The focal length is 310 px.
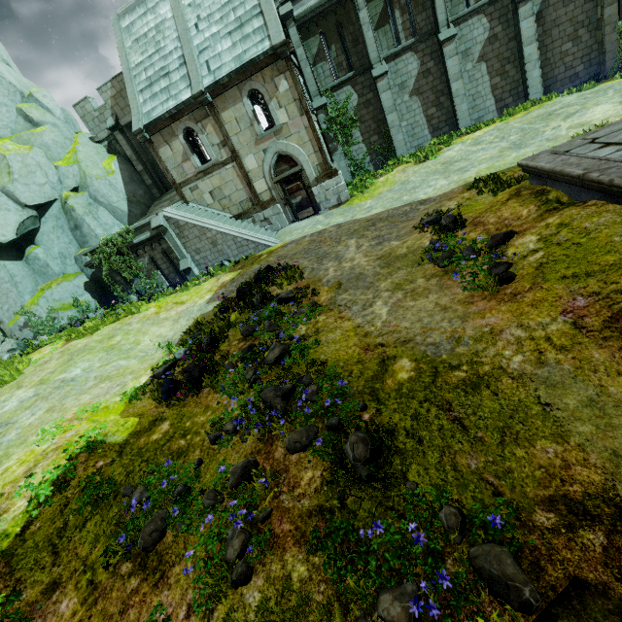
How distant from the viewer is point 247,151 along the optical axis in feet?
53.8

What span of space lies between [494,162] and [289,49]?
1024 centimetres

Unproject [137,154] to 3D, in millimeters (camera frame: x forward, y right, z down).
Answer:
(21219, -11836, -10709)

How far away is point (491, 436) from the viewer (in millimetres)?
3637

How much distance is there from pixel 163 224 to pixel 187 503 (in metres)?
14.4

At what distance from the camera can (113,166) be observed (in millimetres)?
19984

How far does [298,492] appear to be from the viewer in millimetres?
4074

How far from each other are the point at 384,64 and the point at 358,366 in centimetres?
1925

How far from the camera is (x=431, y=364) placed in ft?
16.2

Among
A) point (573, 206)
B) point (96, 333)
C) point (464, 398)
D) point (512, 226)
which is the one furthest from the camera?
point (96, 333)

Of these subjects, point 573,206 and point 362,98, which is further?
point 362,98

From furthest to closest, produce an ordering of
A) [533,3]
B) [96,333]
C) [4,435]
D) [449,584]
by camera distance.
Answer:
[533,3]
[96,333]
[4,435]
[449,584]

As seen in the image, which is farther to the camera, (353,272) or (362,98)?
(362,98)

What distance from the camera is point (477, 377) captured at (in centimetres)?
438

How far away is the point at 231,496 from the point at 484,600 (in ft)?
10.3

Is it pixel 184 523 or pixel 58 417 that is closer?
pixel 184 523

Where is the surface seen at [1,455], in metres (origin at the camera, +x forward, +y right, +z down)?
(7.34, -7.31, 3.41)

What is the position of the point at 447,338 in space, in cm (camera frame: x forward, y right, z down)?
(527, 231, 47)

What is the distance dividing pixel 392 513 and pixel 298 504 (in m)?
1.21

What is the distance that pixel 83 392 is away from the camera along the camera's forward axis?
30.0 feet

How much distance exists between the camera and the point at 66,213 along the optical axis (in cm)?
1855

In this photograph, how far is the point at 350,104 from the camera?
18781 millimetres

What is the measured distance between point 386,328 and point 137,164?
74.7ft
